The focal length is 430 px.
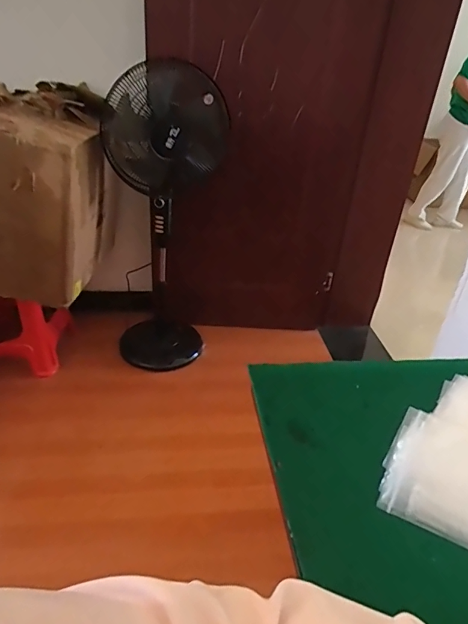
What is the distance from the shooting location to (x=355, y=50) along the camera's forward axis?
4.981 feet

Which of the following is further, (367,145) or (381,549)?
(367,145)

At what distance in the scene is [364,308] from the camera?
6.721 ft

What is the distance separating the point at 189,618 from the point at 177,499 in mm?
1144

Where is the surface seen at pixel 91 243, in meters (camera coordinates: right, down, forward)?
(-0.446, -0.216, 1.361)

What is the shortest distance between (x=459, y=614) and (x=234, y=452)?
1.088 meters

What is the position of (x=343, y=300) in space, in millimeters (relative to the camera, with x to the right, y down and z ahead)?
(507, -54, 2015)

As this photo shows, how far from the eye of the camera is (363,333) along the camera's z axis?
2109mm

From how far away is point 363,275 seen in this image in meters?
1.958

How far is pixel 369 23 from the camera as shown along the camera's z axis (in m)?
1.464

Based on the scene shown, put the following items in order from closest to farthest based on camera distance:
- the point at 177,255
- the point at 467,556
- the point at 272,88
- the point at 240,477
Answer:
the point at 467,556 < the point at 240,477 < the point at 272,88 < the point at 177,255

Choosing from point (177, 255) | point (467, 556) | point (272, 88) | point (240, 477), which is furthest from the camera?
point (177, 255)

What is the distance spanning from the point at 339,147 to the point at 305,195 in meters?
0.220

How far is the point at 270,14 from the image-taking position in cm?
141.7

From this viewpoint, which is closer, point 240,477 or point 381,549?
point 381,549

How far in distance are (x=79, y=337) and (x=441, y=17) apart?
1.750 metres

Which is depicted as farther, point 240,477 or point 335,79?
point 335,79

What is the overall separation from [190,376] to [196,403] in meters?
0.146

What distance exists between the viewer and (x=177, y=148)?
1.327 m

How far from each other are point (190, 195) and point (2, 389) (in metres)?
0.984

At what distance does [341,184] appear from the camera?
1.764 m

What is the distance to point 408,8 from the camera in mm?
1424

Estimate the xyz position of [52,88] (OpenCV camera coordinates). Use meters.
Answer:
(-0.557, -0.688, 1.333)
